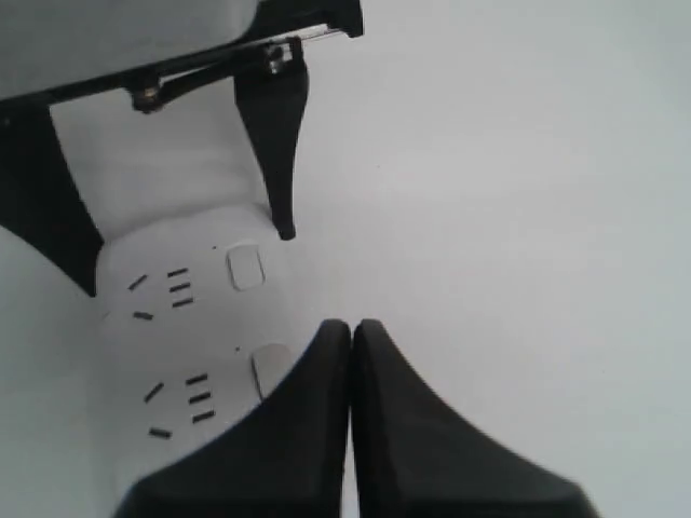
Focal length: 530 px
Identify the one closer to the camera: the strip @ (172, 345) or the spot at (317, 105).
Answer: strip @ (172, 345)
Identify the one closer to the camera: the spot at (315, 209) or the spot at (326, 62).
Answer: spot at (315, 209)
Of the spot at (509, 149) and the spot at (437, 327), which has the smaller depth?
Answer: spot at (437, 327)
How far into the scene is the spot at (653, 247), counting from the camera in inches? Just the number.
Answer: 9.3
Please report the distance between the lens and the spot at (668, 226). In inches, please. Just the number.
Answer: 9.4
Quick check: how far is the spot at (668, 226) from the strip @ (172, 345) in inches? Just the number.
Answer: 8.5
